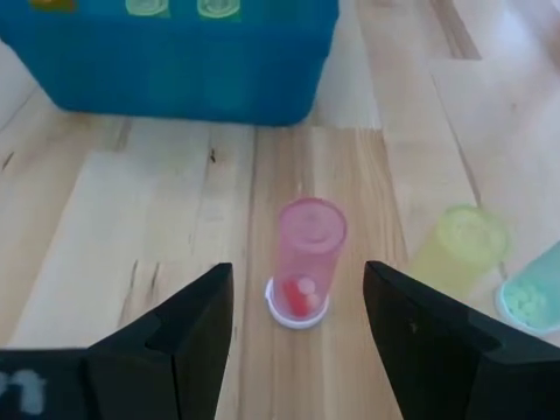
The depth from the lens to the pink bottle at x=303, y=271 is 131 millimeters.
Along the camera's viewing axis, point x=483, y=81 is 273 millimeters out.
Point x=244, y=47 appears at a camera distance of 191 millimeters.
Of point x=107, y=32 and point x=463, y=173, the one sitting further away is point x=463, y=173.
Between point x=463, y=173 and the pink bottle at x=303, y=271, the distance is 140 millimeters.
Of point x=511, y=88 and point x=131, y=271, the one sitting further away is point x=511, y=88.
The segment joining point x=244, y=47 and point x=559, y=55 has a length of 260 millimeters.
